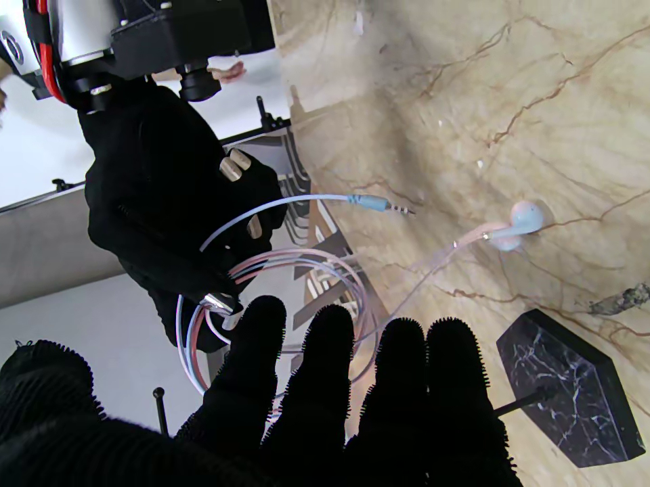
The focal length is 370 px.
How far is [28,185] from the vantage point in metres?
0.882

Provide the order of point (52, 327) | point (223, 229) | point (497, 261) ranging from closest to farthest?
point (223, 229) → point (497, 261) → point (52, 327)

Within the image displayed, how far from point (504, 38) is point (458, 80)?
0.047 metres

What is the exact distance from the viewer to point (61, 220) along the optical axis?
2.860 feet

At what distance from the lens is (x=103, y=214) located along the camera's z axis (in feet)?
0.497

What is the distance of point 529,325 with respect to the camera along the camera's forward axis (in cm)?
24.0

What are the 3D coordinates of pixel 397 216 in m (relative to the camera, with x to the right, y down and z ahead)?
(0.080, -0.030, 0.428)

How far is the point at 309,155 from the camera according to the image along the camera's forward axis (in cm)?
79.2

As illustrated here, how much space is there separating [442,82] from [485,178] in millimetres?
74

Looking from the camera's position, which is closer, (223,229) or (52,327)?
(223,229)

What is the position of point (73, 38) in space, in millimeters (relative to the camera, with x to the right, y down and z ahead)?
(-104, -85, 146)

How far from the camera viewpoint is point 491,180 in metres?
0.252

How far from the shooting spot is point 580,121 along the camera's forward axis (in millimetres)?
179

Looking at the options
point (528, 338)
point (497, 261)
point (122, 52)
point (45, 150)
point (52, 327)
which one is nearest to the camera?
point (122, 52)

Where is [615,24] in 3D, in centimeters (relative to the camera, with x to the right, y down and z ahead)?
(11.0, -8.3, 15.2)

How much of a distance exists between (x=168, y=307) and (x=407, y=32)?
10.29 inches

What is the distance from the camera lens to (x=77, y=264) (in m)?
0.778

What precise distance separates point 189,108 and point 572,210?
206 mm

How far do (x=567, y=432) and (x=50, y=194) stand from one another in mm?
1125

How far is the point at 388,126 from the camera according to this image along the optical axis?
1.231 feet

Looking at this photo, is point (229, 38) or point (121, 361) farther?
point (121, 361)
